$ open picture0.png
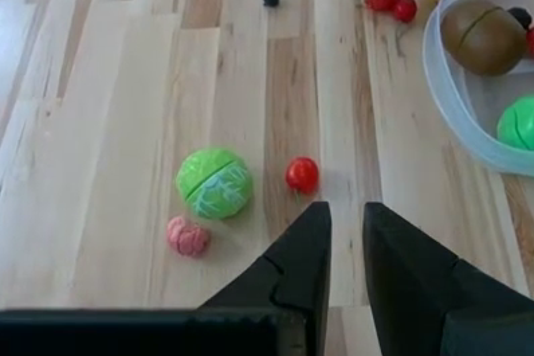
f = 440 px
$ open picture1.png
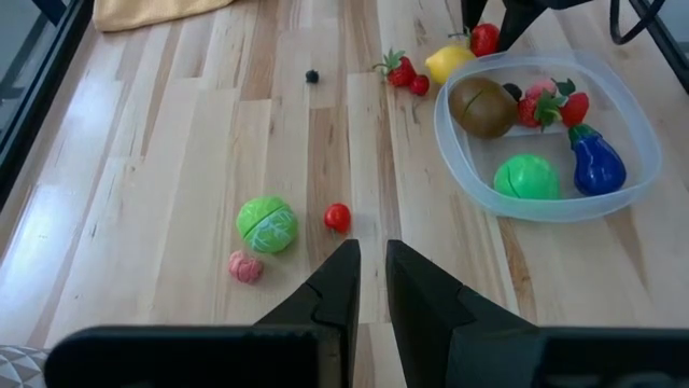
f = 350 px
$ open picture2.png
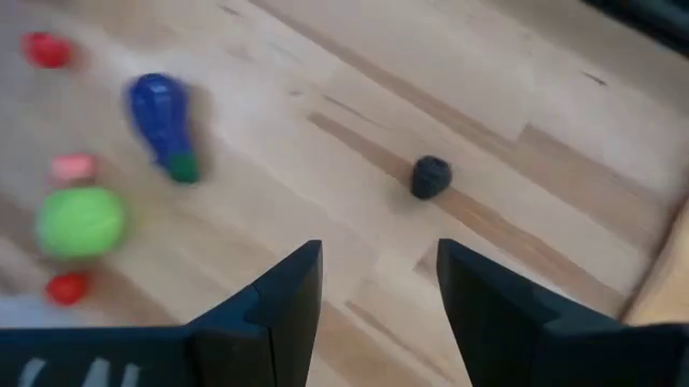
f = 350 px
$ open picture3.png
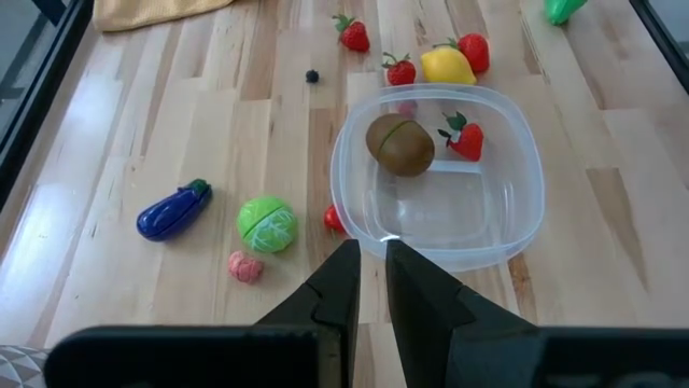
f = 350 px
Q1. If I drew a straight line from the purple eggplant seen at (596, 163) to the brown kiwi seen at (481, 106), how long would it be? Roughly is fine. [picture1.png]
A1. about 110 mm

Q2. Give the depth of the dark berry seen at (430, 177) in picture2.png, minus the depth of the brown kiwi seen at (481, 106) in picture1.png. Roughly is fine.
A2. -128 mm

